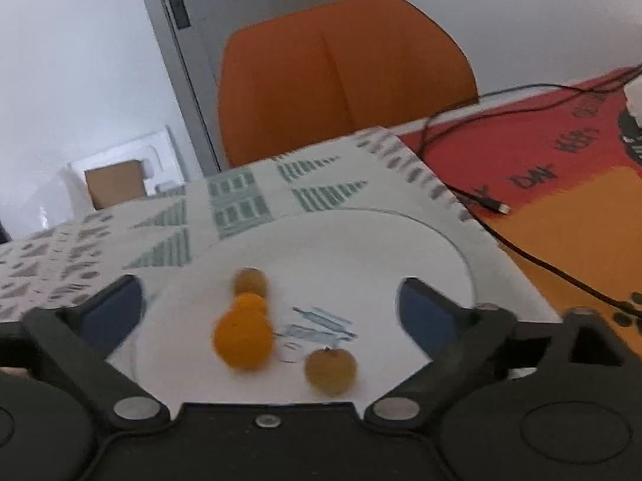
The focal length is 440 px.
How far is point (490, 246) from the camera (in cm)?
27.0
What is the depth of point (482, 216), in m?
0.333
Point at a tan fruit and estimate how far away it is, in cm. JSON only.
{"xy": [329, 368], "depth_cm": 21.8}
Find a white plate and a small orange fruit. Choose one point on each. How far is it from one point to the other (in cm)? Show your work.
White plate: pixel (342, 264), depth ≈ 30.7 cm
Small orange fruit: pixel (243, 338), depth ≈ 24.5 cm
Difference across the image ≈ 7.4 cm
Depth difference = 30.7 − 24.5 = 6.2 cm
Distance = √(difference across the image² + depth difference²) = √(7.4² + 6.2²) = 9.7 cm
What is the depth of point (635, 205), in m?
0.271
